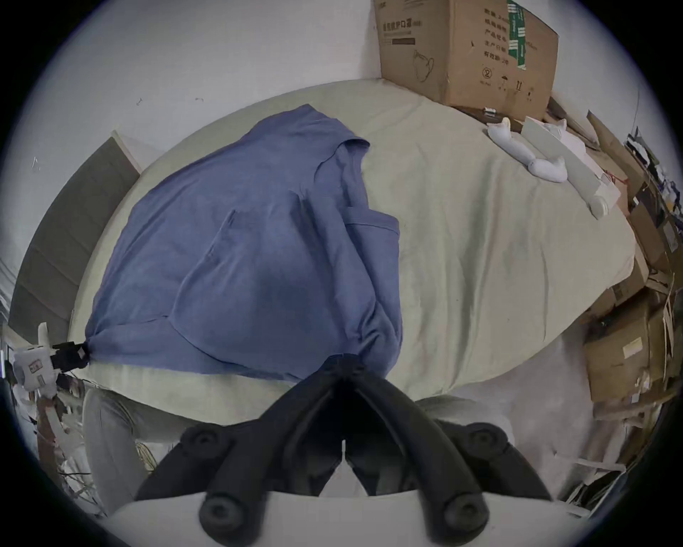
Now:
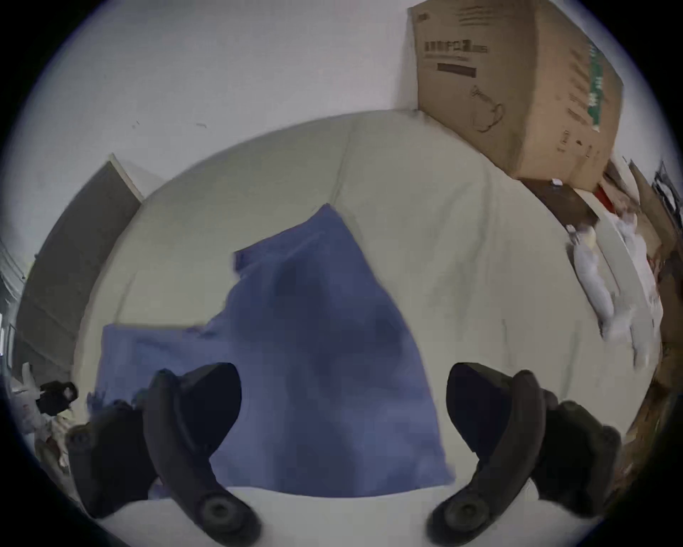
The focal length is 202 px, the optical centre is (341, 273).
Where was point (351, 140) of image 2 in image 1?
[324, 98]
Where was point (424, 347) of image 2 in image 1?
[373, 171]
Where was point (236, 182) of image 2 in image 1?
[231, 133]
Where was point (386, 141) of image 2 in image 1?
[353, 95]
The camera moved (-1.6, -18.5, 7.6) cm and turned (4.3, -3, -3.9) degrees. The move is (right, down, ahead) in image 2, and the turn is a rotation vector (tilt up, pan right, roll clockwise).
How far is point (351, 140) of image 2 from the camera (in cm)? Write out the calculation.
In image 1: (324, 98)
Lens distortion: too large to triangulate
Depth ≈ 47.9 cm
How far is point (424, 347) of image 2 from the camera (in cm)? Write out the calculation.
In image 1: (373, 171)
Lens distortion: too large to triangulate
Depth ≈ 17.7 cm
